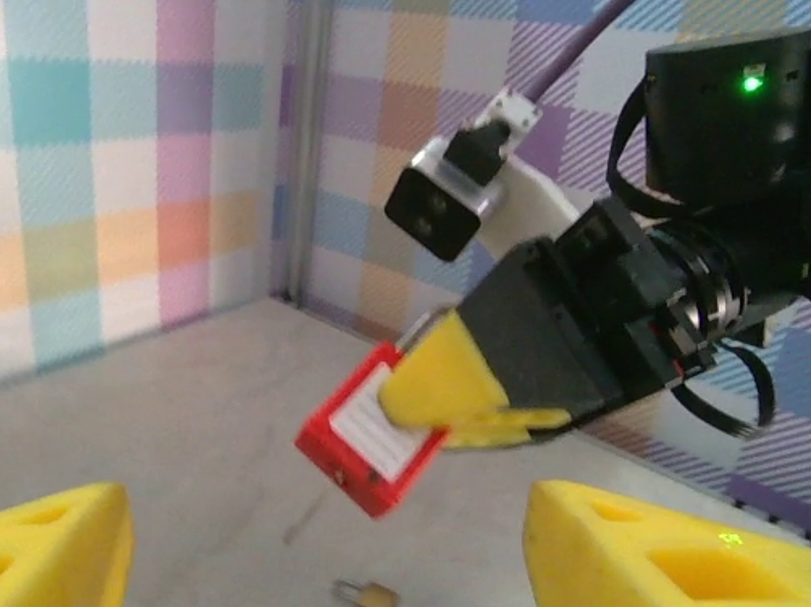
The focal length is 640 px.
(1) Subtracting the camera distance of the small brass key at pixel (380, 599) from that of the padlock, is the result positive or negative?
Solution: Negative.
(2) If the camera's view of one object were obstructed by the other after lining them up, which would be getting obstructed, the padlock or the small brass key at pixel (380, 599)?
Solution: The small brass key.
